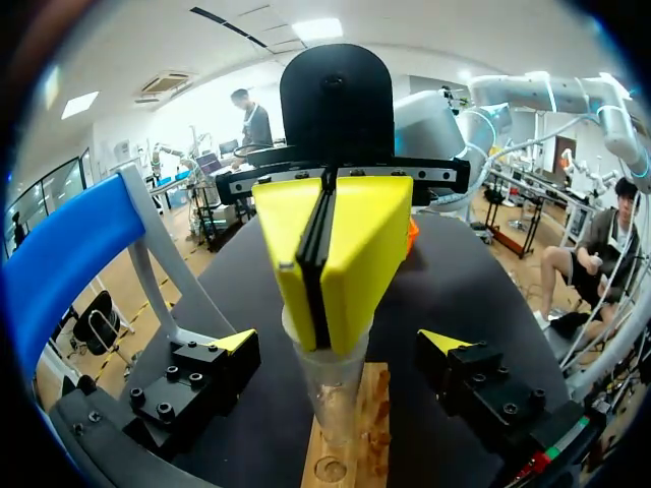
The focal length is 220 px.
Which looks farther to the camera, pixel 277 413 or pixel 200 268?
pixel 200 268

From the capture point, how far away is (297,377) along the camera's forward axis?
0.787ft

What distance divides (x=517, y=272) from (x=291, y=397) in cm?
214.7

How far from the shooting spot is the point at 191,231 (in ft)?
7.975

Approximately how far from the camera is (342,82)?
98 mm

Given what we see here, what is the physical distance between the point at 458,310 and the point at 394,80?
5417 millimetres

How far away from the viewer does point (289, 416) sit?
0.194 m

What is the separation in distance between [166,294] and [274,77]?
4.752 meters

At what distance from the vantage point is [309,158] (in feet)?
0.402

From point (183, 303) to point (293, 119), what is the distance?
1.341 ft

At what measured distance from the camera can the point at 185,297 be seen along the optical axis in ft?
0.613

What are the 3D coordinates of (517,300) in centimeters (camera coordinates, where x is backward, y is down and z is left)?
(-30.7, 9.0, -35.6)

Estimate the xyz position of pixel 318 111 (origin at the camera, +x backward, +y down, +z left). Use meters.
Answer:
(-0.109, -0.086, 0.010)

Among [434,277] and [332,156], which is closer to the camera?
[332,156]

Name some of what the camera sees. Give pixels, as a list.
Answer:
- clear test tube [331, 408]

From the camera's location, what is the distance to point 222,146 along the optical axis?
4702 millimetres

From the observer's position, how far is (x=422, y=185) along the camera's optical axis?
11.7 cm

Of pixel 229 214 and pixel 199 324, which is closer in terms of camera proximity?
pixel 199 324
